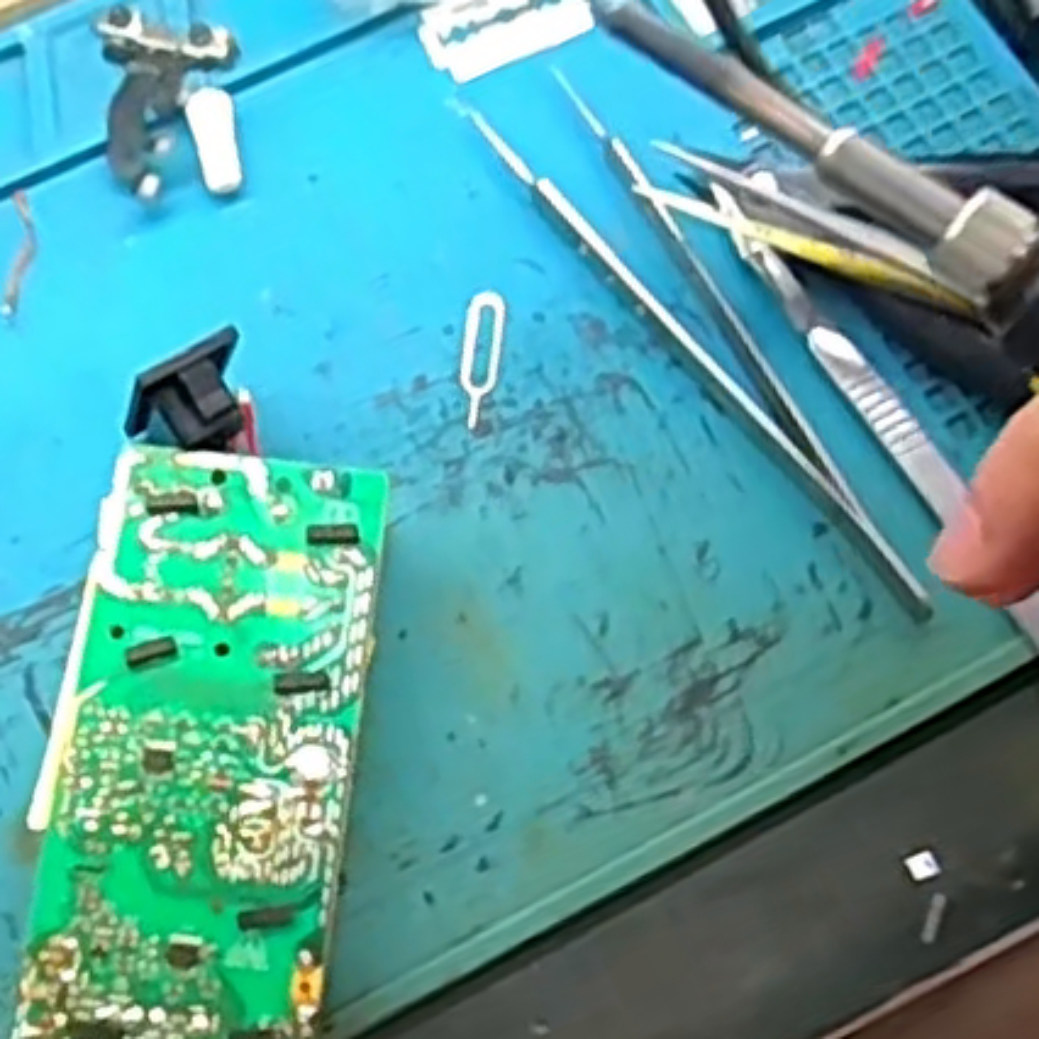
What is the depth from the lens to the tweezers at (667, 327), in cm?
32.4
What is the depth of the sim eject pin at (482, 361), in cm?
32.8
